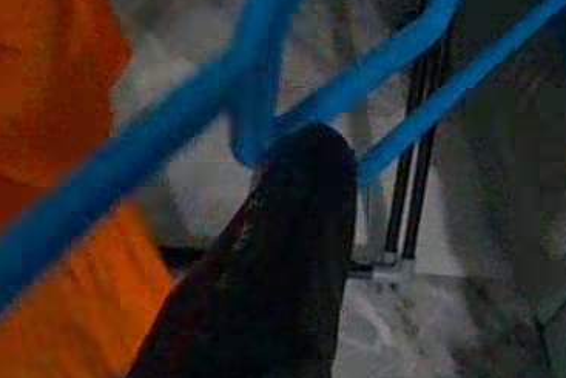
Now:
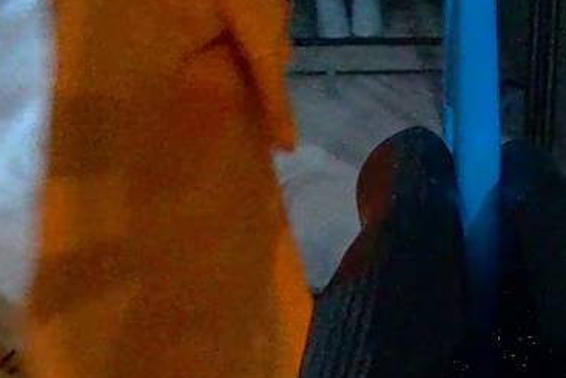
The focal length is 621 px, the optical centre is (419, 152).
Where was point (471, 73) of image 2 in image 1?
moved
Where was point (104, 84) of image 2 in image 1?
out of view
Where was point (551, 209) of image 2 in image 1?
on the gripper
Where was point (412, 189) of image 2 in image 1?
on the gripper
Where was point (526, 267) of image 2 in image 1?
on the gripper
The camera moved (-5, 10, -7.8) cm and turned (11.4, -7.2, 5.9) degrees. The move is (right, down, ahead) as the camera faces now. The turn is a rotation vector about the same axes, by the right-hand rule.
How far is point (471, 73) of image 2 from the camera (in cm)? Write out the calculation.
Same point in image 1: it moved, so can't triangulate
Estimated depth ≈ 8.3 cm
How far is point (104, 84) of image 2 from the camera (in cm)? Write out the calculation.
Same point in image 1: out of view, so can't triangulate
Estimated depth ≈ 20.4 cm
